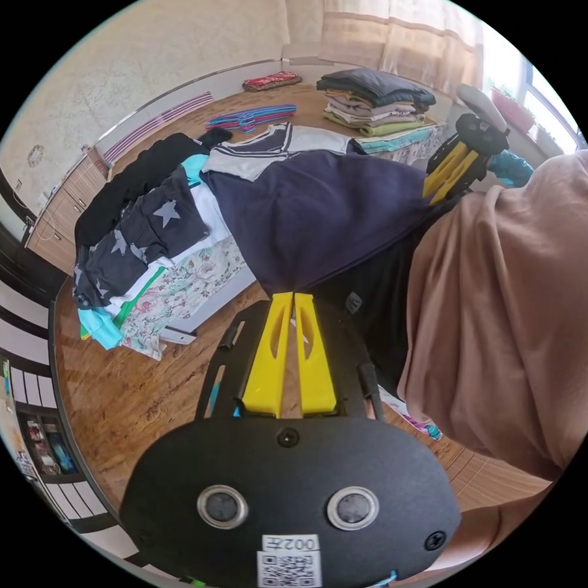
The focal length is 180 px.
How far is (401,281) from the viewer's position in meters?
0.219

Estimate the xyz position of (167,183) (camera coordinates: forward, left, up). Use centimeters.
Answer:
(41.8, 38.4, 33.5)

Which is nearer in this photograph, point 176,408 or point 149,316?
point 149,316

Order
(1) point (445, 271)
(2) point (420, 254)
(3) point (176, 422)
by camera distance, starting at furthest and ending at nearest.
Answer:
(3) point (176, 422) > (2) point (420, 254) > (1) point (445, 271)

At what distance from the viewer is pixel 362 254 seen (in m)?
0.265

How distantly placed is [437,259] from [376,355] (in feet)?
0.499

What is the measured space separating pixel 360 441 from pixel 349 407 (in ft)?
0.048

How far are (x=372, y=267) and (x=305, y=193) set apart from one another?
0.258 m

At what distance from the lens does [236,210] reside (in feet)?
1.385

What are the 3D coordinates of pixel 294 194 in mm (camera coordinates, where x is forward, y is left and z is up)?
(395, 0, 234)

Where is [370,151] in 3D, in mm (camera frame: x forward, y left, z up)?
(616, -336, 624)

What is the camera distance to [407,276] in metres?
0.218

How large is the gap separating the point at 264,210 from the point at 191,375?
3.203 ft

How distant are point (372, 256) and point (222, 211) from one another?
380 millimetres

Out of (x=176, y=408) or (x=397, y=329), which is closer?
(x=397, y=329)

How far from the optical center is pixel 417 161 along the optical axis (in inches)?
36.48

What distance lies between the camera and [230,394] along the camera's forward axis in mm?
63

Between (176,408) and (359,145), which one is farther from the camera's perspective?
(176,408)

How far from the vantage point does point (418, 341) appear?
181 millimetres

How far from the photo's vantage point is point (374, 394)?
2.47 inches

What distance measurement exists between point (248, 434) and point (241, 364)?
0.032 meters

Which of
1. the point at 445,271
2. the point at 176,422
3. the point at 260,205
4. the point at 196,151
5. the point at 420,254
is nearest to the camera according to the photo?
the point at 445,271

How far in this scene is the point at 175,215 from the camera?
1.331ft
